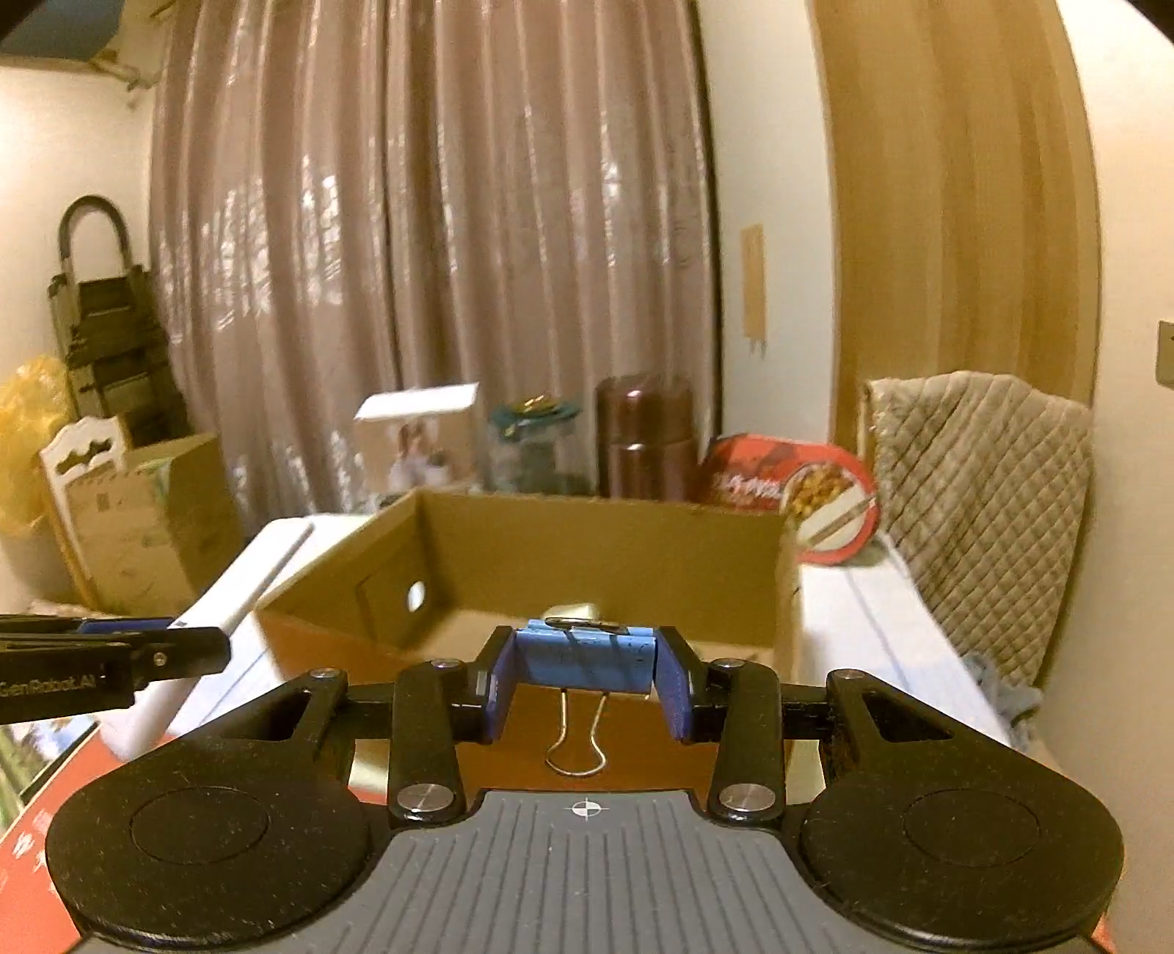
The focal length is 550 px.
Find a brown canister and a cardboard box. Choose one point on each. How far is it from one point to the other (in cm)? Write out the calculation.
Brown canister: pixel (646, 439), depth ≈ 56.3 cm
Cardboard box: pixel (156, 528), depth ≈ 93.6 cm
Gap in the image plane ≈ 100.9 cm
Depth gap = 93.6 − 56.3 = 37.3 cm
Straight-line distance = √(gap in the image plane² + depth gap²) = √(100.9² + 37.3²) = 107.6 cm
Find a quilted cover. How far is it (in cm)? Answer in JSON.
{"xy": [980, 461], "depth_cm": 58.2}
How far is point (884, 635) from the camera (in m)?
0.446
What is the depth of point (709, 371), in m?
1.439
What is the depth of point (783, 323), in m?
0.830
